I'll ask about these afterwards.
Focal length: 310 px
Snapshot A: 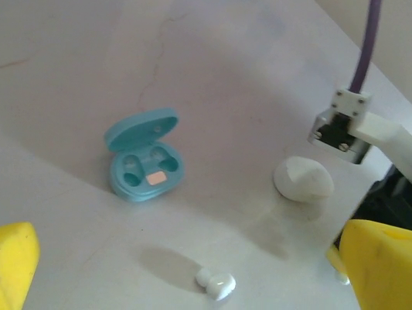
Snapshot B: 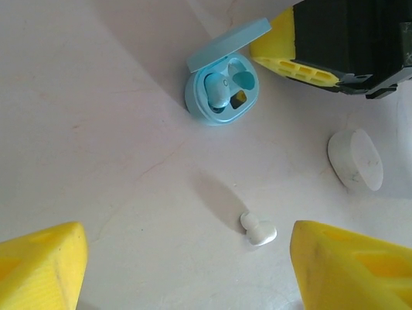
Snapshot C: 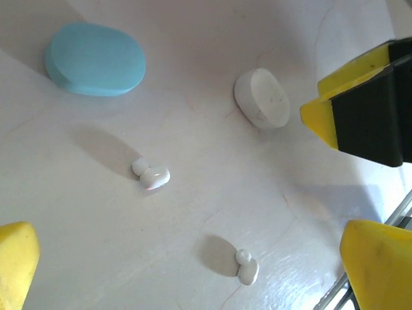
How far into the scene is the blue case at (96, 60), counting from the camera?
Around 17.7 cm.
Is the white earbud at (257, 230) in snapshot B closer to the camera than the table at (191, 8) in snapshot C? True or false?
True.
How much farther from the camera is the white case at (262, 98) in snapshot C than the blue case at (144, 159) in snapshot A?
3.5 cm.
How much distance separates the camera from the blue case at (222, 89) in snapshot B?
Around 18.1 cm.
